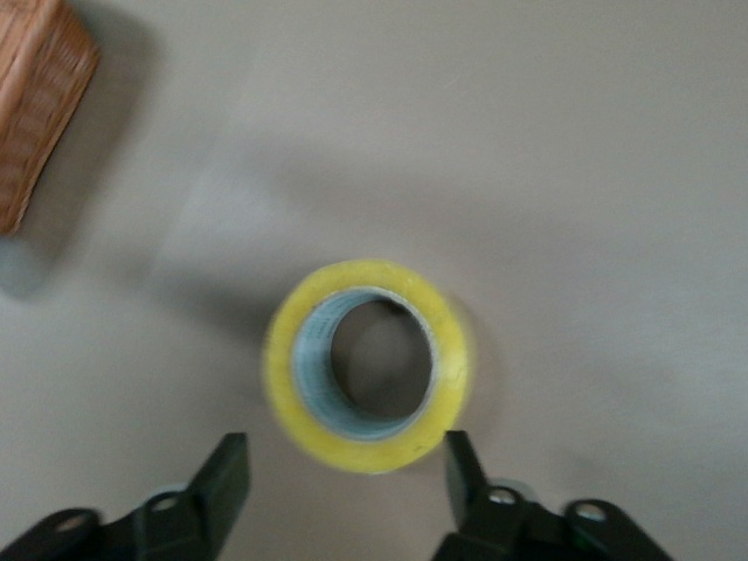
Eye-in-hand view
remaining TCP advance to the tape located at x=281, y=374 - 6.9 cm
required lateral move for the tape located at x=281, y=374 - left
